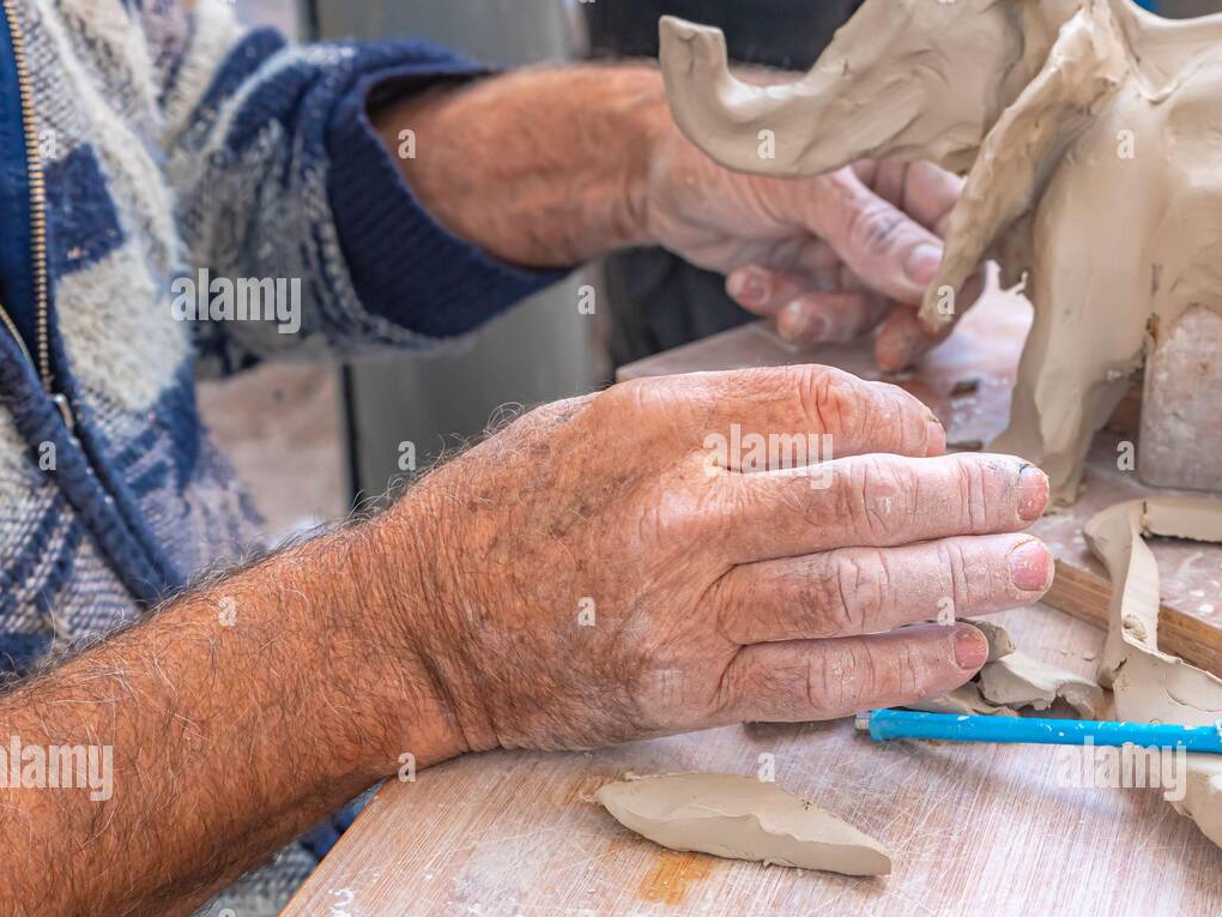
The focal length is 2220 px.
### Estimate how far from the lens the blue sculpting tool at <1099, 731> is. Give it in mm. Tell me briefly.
Depth: 559 mm.

